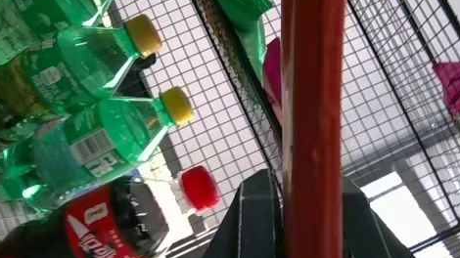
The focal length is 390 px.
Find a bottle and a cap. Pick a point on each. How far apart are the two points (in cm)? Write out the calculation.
Bottle: at (78, 67), depth ≈ 28.0 cm
Cap: at (143, 33), depth ≈ 30.3 cm
Offset across the image ≈ 5.2 cm
Depth offset = 30.3 - 28.0 = 2.3 cm
Straight-line distance = √(offset across the image² + depth offset²) = √(5.2² + 2.3²) = 5.7 cm
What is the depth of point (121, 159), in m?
0.285
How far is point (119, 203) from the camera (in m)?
0.236
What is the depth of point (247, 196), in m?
0.079
